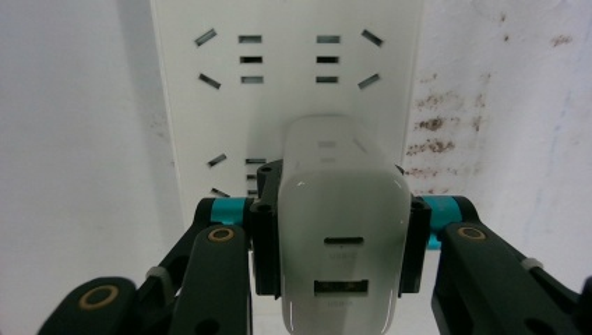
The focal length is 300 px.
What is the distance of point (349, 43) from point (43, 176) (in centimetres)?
15.2

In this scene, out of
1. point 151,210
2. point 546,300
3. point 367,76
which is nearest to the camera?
point 546,300

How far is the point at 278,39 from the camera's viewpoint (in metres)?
0.098

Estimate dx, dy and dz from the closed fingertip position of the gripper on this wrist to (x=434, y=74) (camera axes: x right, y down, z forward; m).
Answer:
(0.051, -0.046, 0.017)

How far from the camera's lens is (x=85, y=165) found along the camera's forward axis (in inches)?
5.59

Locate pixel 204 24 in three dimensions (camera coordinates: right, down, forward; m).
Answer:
(-0.029, -0.045, 0.096)

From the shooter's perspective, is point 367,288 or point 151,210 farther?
point 151,210

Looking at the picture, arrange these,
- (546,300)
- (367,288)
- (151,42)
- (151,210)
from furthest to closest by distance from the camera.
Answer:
1. (151,210)
2. (151,42)
3. (367,288)
4. (546,300)

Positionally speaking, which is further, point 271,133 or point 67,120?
point 67,120

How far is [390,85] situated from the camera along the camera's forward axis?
10.3cm

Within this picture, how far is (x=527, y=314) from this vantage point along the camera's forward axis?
0.161 feet

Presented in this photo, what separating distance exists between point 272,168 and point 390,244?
0.168 ft

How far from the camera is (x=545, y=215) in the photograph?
0.156m

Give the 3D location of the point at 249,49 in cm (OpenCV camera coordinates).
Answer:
(-1.5, -3.8, 9.9)

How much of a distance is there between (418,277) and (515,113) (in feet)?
0.330

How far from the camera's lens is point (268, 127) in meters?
0.108

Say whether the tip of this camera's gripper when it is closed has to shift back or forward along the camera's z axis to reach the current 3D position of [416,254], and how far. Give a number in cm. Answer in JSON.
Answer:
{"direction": "back", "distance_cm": 3.1}

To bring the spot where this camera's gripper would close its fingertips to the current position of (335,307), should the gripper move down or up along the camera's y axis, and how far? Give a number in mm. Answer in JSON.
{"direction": "down", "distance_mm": 30}

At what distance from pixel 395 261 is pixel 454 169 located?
0.299 feet

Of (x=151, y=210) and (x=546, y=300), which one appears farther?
(x=151, y=210)

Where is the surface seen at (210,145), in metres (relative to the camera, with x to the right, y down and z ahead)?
(-0.031, -0.008, 0.110)

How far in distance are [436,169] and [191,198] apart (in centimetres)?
11.2

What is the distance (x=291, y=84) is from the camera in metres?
0.103

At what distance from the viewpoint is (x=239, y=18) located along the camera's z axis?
0.095 metres

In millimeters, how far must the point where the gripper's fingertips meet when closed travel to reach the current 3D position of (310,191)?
47

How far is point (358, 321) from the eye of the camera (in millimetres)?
80

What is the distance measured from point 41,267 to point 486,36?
245 mm
